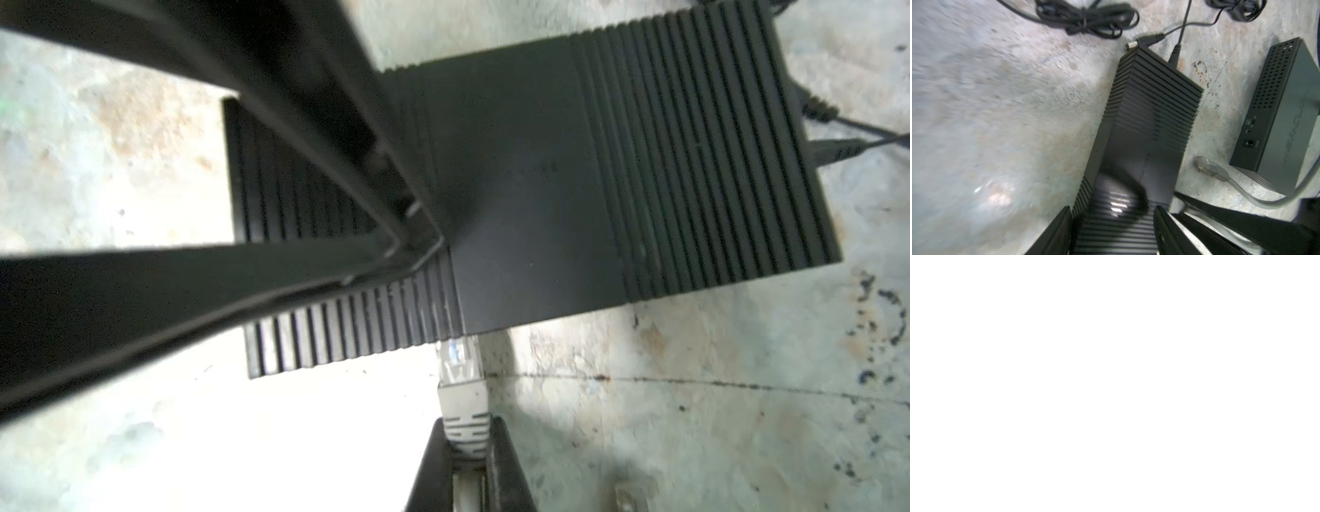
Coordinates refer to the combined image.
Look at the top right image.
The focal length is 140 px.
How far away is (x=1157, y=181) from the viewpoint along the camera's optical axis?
4.03 inches

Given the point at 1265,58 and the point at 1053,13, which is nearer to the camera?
the point at 1053,13

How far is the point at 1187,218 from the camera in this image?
0.123m

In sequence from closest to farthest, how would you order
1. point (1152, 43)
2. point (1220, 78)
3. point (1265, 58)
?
point (1152, 43) → point (1220, 78) → point (1265, 58)

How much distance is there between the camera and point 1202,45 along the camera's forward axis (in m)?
0.146

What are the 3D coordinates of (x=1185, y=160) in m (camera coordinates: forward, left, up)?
(0.150, -0.076, -0.029)

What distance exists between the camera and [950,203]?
8.5 cm

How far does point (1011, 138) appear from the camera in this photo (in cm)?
9.4

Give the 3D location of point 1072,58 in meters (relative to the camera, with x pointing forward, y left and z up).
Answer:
(0.103, 0.029, 0.049)

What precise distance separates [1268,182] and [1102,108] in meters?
0.205

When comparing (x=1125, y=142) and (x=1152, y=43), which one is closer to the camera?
(x=1125, y=142)

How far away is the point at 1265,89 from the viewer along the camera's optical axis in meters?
0.173

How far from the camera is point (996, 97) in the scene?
0.089m

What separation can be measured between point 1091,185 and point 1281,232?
11.7 centimetres

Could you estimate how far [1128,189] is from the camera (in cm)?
9.4

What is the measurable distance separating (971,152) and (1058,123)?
2.07 inches

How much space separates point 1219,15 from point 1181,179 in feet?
0.523
